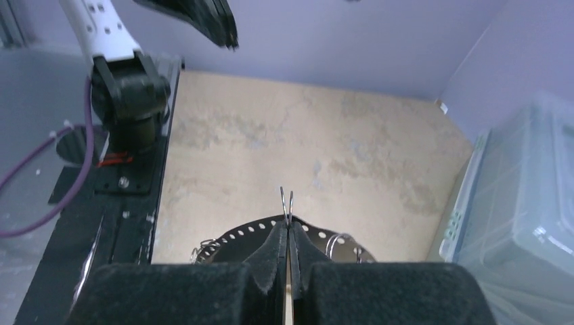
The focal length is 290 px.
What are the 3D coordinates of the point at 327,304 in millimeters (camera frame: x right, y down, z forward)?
(4, 15, 33)

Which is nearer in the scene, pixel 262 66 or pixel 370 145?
pixel 370 145

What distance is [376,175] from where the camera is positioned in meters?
0.57

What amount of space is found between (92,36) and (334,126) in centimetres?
45.4

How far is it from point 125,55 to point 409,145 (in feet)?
1.88

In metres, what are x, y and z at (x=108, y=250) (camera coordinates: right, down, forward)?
(-0.221, 0.101, 0.349)

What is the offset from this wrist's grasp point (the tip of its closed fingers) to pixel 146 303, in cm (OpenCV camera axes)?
(-1.4, -1.2, -11.7)

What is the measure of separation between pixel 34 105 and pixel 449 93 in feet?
3.17

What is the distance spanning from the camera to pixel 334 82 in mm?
780

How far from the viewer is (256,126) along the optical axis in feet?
1.91

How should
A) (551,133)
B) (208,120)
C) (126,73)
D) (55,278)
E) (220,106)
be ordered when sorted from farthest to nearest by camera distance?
(220,106) → (208,120) → (551,133) → (126,73) → (55,278)

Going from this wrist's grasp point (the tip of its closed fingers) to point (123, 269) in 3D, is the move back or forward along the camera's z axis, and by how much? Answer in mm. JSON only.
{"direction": "back", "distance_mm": 114}

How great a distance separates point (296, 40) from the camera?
677 mm

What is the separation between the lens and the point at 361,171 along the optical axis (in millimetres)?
567

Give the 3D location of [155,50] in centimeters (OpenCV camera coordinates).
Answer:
(-30.2, -25.6, 64.2)

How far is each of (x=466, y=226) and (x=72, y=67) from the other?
0.72 meters

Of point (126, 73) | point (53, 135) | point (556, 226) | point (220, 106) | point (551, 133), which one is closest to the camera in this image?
point (556, 226)

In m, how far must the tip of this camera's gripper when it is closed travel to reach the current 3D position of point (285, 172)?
0.37

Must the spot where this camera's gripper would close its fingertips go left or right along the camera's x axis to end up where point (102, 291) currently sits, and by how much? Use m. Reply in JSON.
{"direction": "left", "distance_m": 0.019}

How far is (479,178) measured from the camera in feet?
1.43

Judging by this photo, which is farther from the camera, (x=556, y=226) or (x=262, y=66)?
(x=262, y=66)

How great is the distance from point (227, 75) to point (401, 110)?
0.45 metres

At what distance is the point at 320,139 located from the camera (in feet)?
1.98

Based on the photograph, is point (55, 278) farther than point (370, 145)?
No

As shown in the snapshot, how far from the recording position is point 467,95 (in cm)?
79.3

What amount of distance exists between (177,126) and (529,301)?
0.54 m

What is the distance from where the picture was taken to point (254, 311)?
0.04m
